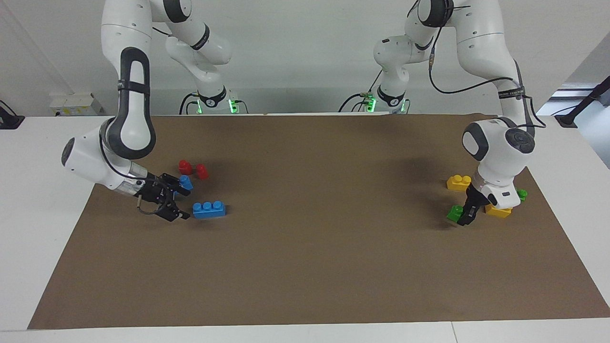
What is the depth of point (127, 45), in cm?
68.0
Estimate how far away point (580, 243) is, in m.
0.940
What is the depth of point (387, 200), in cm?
101.3
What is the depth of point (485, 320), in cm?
79.6
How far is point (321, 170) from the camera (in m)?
1.081
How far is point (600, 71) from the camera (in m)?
2.048
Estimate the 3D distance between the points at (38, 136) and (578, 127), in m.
2.198
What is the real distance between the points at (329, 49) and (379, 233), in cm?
118.3
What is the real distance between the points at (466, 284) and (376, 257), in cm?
26.4
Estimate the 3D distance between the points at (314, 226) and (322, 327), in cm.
29.2
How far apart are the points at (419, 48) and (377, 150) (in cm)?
41.0
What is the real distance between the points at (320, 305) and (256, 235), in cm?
28.3
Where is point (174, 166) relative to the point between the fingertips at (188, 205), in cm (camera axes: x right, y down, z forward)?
-11.6, -12.5, 15.5
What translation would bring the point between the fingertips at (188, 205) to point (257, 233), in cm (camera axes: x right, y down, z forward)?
21.2, 9.0, 1.6
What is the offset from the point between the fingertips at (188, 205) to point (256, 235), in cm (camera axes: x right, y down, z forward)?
21.0, 9.6, 1.1
